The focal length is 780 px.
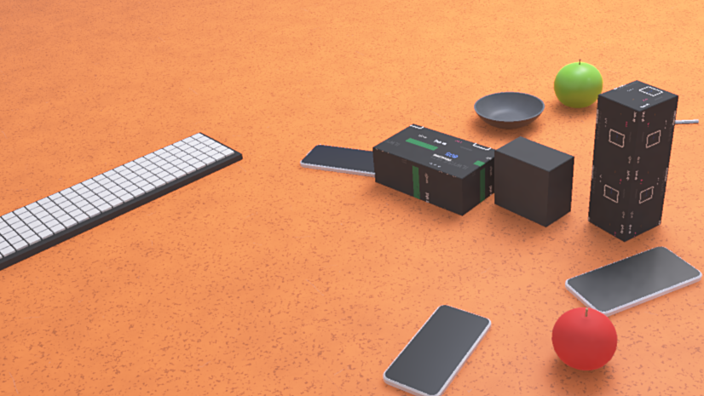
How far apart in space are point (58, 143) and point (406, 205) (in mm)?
700

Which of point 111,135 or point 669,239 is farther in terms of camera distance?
point 111,135

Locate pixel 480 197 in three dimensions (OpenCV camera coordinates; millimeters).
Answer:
(187, -1, 1133)

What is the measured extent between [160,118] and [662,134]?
3.039 feet

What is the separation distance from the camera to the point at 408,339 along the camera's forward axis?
0.90 m

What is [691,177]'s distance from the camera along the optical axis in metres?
1.15

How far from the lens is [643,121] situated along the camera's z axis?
36.92 inches

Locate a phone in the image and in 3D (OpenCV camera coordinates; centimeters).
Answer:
(632,280), at (34.2, 10.1, 94.4)

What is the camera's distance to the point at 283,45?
1.79m

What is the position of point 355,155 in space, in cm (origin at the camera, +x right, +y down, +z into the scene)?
(0.6, -7.0, 128.3)

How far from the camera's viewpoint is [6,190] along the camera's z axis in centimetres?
130.5

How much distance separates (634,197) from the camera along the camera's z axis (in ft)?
3.26

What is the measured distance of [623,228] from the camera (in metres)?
1.02

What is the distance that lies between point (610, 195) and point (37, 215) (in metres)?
0.84

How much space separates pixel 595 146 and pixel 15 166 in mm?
983

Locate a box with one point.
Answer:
[435, 168]

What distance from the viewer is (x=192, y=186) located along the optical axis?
1.26 metres

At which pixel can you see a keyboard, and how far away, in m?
[96, 201], 1.211 m

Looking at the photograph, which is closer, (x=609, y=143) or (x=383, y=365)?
(x=383, y=365)

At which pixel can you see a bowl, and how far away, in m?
(509, 109), 1.383 m

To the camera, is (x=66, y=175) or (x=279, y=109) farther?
(x=279, y=109)
